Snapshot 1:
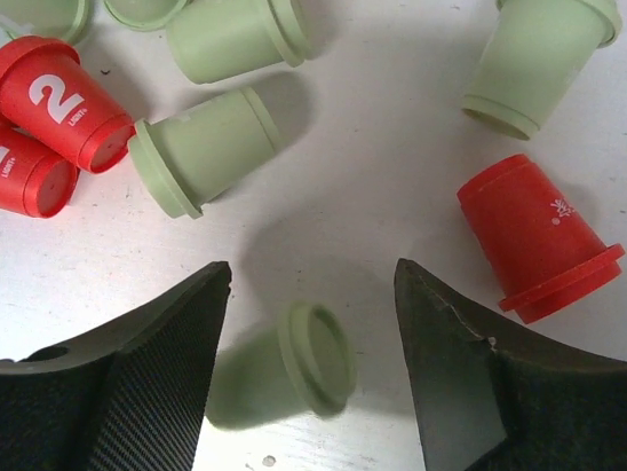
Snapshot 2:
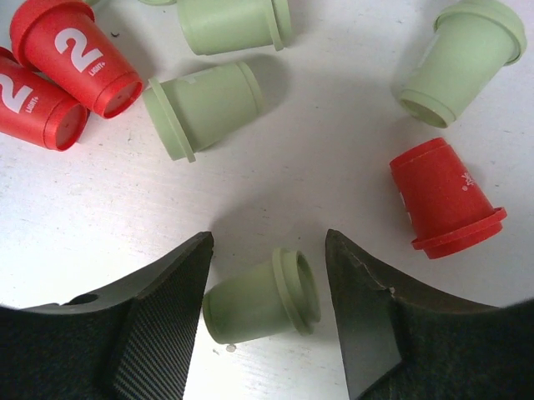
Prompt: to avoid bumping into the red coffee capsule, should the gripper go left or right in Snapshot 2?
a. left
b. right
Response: a. left

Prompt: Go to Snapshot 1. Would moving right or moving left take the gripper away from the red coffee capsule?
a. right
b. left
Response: a. right

